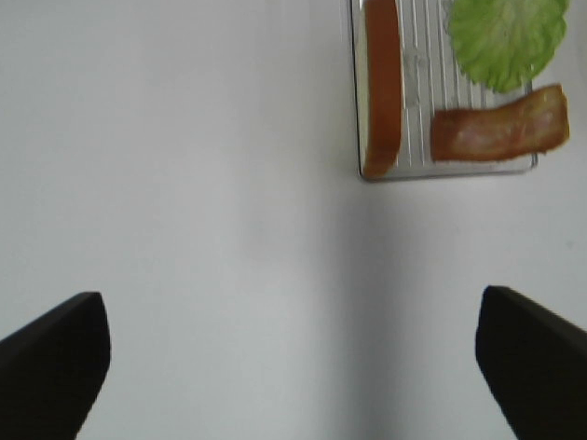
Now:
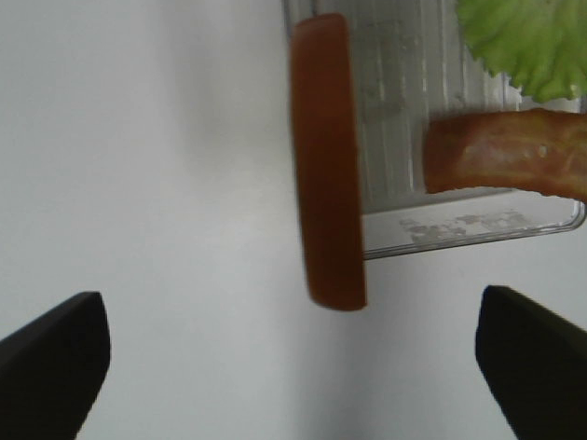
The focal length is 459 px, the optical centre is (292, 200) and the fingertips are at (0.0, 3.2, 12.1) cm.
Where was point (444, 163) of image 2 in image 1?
[445, 141]
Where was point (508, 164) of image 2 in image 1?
[487, 145]
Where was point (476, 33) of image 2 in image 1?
[463, 56]
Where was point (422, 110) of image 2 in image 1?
[430, 106]
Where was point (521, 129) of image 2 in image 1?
[494, 119]
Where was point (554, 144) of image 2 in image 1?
[515, 121]
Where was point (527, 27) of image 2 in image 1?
[494, 51]
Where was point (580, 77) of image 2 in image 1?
[524, 71]
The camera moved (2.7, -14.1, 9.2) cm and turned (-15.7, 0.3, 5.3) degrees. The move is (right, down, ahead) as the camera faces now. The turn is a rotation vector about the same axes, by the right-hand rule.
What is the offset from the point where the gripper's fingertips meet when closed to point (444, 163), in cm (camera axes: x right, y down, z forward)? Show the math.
Match in image 1: (445, 141)
Lens distortion: small
With the camera's turn undone = (445, 141) rotated by (15.7, -0.3, -5.3) degrees = (442, -10)
Parallax in y = -10 - 163 = -173 px
Pixels from centre = -10 - 200 = -210 px
Depth = (focal length × move down - pixels from centre × move ahead) / parallax = (459 × (-14.1) - (-210) × 9.2) / (-173) = (-6471.9 - (-1932)) / (-173) = -4539.9 / (-173) = 26.2 cm
Right of the camera = (x - centre x) × depth / focal length = (444 - 292) × 26.2 / 459 = 8.7 cm
Down from the camera = (y - centre y) × depth / focal length = (163 - 200) × 26.2 / 459 = -2.1 cm
Offset = (right, down, depth) - fingertips = (8.7, -2.1, 26.2) - (0.0, 3.2, 12.1) = (8.7, -5.3, 14.1) cm
Would closing now pinch that exact spot? no
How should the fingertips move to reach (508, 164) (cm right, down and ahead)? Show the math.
Match in image 1: (487, 145)
Lens distortion: small
With the camera's turn undone = (487, 145) rotated by (15.7, -0.3, -5.3) degrees = (487, -10)
Parallax in y = -10 - 164 = -174 px
Pixels from centre = -10 - 200 = -210 px
Depth = (focal length × move down - pixels from centre × move ahead) / parallax = (459 × (-14.1) - (-210) × 9.2) / (-174) = (-6471.9 - (-1932)) / (-174) = -4539.9 / (-174) = 26.1 cm
Right of the camera = (x - centre x) × depth / focal length = (508 - 292) × 26.1 / 459 = 12.3 cm
Down from the camera = (y - centre y) × depth / focal length = (164 - 200) × 26.1 / 459 = -2.0 cm
Offset = (right, down, depth) - fingertips = (12.3, -2.0, 26.1) - (0.0, 3.2, 12.1) = (12.3, -5.2, 14.0) cm
Would closing now pinch that exact spot? no
